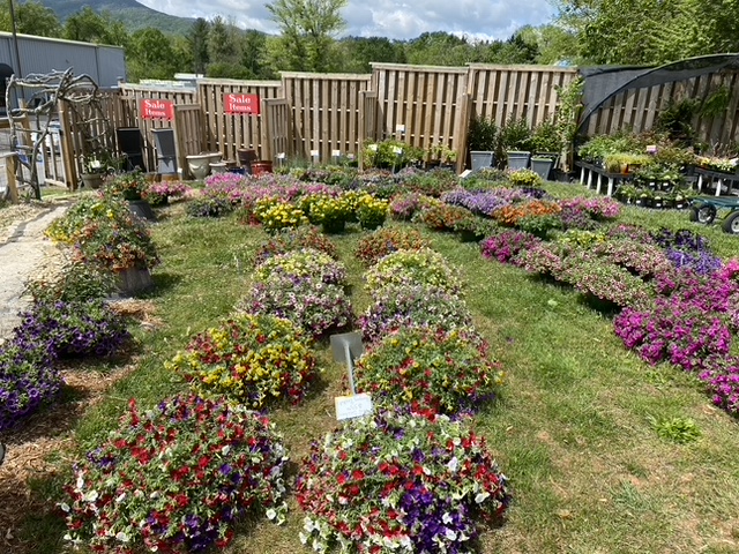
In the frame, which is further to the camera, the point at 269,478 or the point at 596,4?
the point at 596,4

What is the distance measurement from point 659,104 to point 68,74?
11.0 meters

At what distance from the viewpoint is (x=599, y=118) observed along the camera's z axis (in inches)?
436

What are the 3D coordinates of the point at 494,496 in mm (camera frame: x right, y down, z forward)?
(629, 1104, 2691)

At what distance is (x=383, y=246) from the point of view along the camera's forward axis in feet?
19.5

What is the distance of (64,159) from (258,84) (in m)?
4.32

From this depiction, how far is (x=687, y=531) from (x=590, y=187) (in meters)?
8.43

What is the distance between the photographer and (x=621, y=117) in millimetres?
11016

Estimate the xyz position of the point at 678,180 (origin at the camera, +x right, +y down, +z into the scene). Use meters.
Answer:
(5.06, -1.58, 8.79)

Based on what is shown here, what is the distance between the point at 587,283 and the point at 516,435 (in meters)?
2.17

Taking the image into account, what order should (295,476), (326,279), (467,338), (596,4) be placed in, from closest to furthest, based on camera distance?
(295,476) → (467,338) → (326,279) → (596,4)

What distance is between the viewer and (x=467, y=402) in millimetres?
3498

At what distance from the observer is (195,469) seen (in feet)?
8.22

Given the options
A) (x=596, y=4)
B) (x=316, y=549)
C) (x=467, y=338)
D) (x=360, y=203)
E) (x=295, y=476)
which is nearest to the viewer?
(x=316, y=549)

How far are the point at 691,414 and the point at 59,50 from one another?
1612 inches

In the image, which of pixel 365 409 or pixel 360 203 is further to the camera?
pixel 360 203

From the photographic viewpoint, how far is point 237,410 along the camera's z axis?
2916mm

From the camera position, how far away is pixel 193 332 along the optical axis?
4.55 metres

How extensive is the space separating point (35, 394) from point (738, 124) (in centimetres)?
1255

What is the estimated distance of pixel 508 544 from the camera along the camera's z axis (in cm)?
257

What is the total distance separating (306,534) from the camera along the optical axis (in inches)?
99.0

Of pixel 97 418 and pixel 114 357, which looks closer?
pixel 97 418

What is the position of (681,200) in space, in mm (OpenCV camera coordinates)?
(4902, -1205, 8414)
